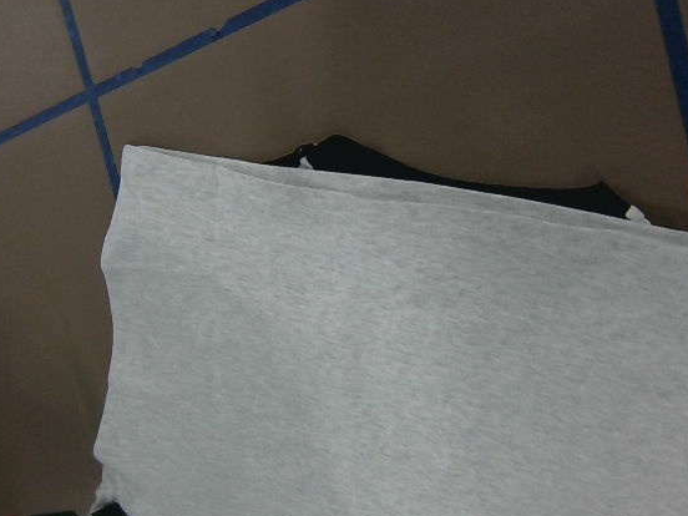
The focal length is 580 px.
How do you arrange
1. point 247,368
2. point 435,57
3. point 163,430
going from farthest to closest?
point 163,430 > point 247,368 > point 435,57

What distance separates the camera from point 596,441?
1.075 feet

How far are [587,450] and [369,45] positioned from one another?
0.896ft

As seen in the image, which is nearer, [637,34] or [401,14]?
[637,34]

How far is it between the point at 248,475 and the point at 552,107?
0.339m

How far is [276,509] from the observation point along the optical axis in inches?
17.28

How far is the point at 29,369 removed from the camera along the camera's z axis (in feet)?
1.759

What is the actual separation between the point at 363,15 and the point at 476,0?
7.0 centimetres

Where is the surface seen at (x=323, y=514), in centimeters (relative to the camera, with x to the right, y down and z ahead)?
(-1.5, 18.6, 42.0)

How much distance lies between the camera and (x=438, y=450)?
1.211 feet

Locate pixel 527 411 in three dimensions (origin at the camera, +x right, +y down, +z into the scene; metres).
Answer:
(0.109, 0.091, 0.342)

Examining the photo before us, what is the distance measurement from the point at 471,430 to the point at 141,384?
27.2 cm

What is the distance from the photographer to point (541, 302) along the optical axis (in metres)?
0.331

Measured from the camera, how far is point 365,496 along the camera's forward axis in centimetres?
40.1

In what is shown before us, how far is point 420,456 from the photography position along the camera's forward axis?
14.76 inches

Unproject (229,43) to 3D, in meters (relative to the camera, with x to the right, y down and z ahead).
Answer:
(-0.079, -0.148, 0.396)

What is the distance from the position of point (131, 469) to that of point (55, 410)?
10.1cm

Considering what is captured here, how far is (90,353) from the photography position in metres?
0.500

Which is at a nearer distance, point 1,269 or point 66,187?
point 66,187

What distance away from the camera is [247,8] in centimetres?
38.6

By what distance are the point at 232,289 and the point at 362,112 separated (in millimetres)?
159

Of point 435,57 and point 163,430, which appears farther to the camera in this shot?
point 163,430

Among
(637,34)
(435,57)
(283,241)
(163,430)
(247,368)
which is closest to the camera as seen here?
(637,34)
